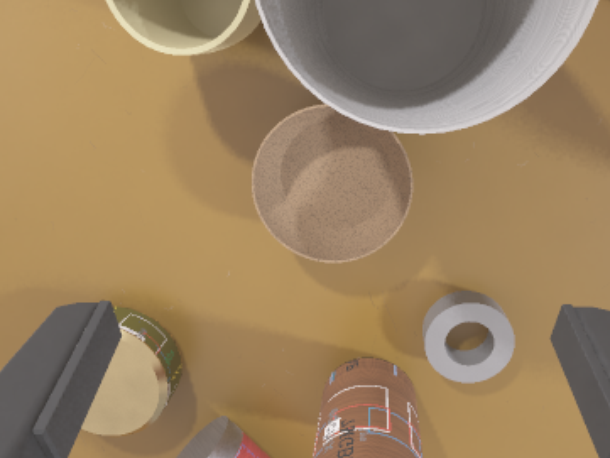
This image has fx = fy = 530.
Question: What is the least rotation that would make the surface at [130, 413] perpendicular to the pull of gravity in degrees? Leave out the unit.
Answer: 0

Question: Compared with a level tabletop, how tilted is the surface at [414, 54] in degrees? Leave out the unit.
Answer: 0

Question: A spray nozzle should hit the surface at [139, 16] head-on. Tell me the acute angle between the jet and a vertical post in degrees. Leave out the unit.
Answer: 86

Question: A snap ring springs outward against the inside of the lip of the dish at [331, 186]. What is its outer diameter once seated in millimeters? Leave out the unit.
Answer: 90

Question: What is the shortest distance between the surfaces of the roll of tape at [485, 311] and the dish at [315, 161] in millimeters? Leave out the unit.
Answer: 64

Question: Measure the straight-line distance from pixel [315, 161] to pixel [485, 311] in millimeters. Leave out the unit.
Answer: 144

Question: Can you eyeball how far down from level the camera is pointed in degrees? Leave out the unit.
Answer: 71

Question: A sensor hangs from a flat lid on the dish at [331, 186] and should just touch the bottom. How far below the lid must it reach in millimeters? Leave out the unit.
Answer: 31

